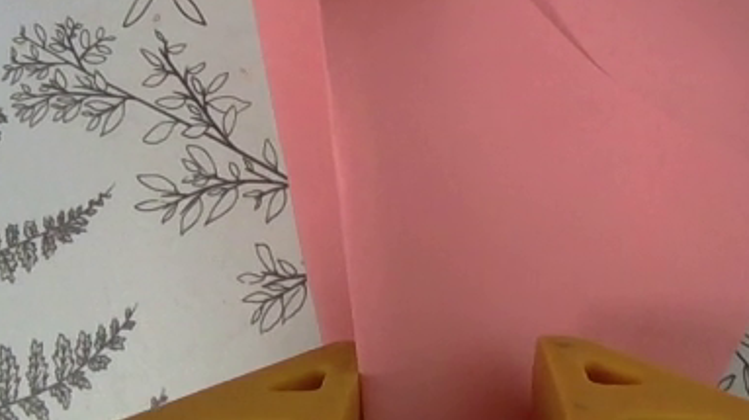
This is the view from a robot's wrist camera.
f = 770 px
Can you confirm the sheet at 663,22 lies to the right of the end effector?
Yes.

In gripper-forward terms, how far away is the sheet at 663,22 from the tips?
3.4 centimetres.

